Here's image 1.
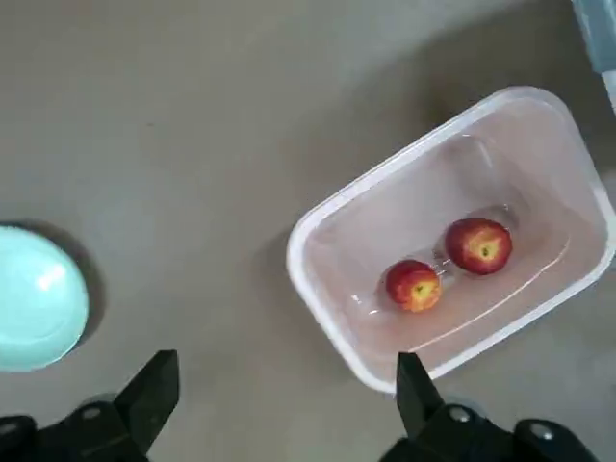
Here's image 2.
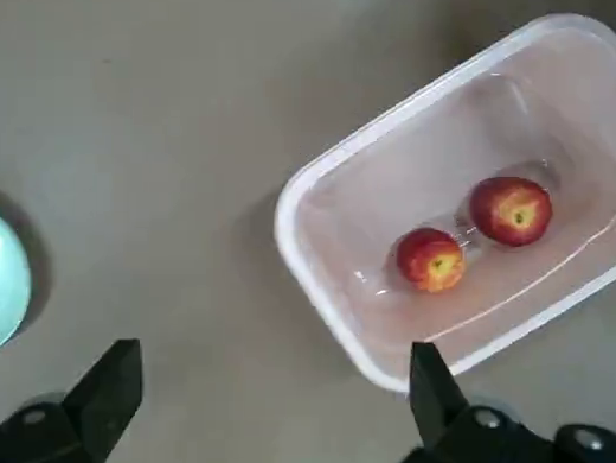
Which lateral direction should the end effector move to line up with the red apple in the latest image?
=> right
